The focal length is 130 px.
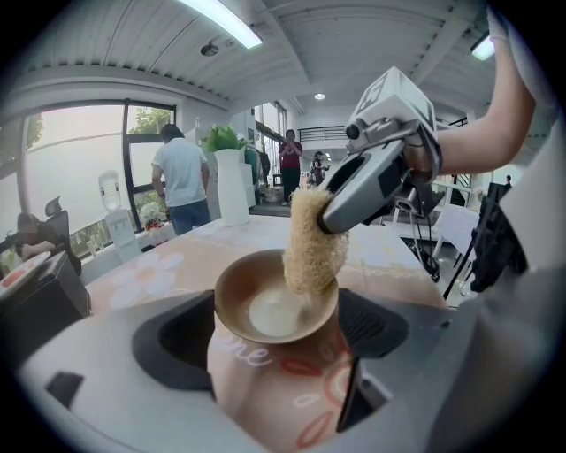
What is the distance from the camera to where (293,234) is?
121 mm

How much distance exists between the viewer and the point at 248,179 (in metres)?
2.90

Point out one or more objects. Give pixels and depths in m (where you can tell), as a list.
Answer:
- loofah [314,241]: 0.116 m
- bowl [265,305]

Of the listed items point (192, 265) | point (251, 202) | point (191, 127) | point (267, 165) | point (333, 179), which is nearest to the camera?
point (333, 179)

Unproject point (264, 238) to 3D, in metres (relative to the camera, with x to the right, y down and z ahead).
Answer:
(-0.040, 0.030, 0.326)

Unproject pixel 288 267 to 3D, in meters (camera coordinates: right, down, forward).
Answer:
(0.007, 0.040, 0.124)

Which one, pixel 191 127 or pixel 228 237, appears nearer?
pixel 228 237

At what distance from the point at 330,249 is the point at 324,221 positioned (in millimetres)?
27

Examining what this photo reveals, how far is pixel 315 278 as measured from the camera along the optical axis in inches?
4.69

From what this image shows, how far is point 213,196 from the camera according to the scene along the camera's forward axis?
7.076ft

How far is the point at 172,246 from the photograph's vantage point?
0.29 metres

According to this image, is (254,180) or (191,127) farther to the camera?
(254,180)

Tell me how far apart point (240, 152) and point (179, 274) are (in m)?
0.37

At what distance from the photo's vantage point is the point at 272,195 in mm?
3399

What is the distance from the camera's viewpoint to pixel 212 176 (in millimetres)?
2076

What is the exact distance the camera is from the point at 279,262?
16.2 centimetres

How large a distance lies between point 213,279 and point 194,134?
2458 millimetres

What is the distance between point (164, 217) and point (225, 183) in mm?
2356
